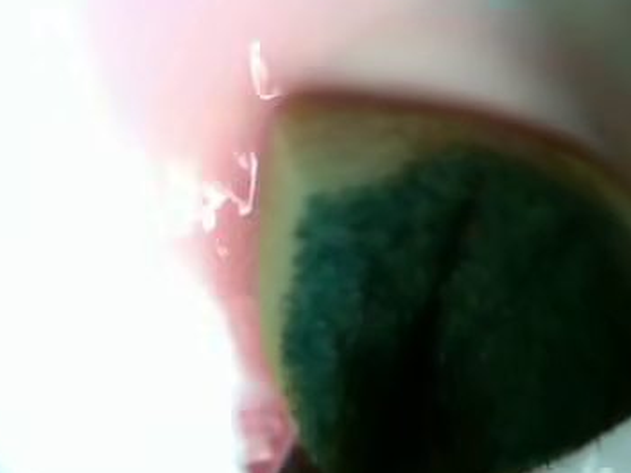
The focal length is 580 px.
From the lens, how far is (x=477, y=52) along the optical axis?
67 mm

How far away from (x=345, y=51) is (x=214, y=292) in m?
0.04

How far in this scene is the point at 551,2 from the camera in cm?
6.2

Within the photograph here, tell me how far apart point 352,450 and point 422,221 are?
29 millimetres

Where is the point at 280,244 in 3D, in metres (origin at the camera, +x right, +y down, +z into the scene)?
(-0.004, 0.001, 0.079)

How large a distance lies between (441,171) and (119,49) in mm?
41

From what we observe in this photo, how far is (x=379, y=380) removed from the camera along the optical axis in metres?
0.07

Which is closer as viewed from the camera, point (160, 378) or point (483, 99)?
point (483, 99)

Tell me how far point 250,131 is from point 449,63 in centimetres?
2.7

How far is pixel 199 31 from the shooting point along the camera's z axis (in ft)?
0.22

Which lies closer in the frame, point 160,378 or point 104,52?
point 104,52

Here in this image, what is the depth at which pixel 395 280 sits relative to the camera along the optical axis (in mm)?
73

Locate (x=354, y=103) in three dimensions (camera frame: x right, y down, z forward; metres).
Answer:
(0.005, -0.017, 0.074)

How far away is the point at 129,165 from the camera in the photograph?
0.08 meters

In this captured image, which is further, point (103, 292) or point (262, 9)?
point (103, 292)

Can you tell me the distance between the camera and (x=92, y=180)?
0.08m

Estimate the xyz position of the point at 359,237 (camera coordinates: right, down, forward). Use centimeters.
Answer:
(0.6, 0.0, 7.3)

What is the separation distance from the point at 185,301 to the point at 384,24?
5.0 centimetres

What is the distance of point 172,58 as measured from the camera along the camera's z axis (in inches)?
2.76

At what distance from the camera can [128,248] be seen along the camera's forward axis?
8.7 centimetres

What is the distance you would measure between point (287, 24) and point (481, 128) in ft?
0.09
